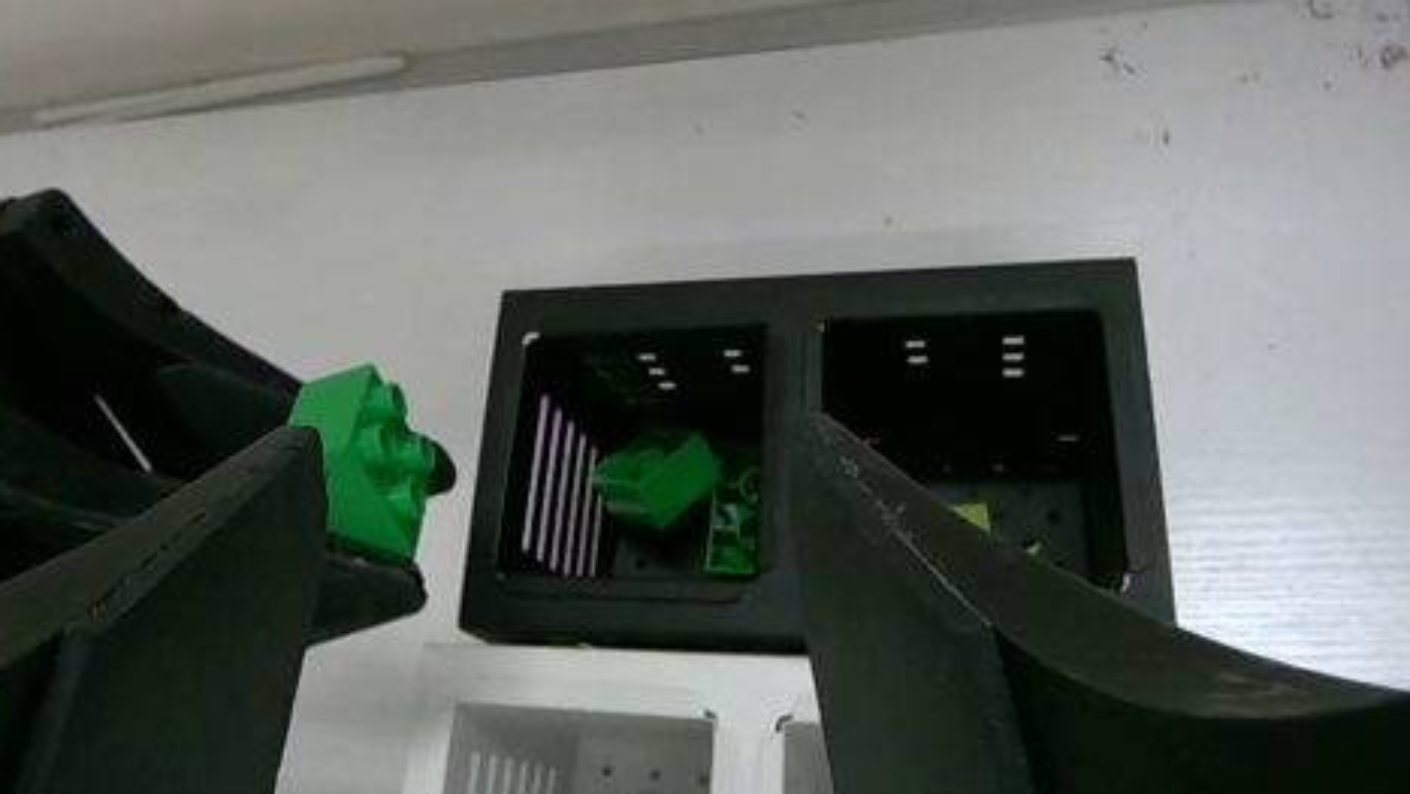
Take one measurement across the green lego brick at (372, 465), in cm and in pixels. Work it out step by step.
Real size ~ 4.5 cm
Endpoints: (339, 374), (407, 558)
Apparent size = sqrt((407 - 339)**2 + (558 - 374)**2) = 196 px
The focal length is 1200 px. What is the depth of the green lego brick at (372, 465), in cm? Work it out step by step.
Depth = focal length * real size / apparent size = 1200 * 4.5 / 196 = 27.6 cm
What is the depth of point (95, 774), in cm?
8.2
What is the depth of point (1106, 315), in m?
0.320
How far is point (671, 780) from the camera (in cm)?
40.0
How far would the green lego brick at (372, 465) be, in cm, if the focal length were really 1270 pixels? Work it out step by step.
Depth = focal length * real size / apparent size = 1270 * 4.5 / 196 = 29.2 cm
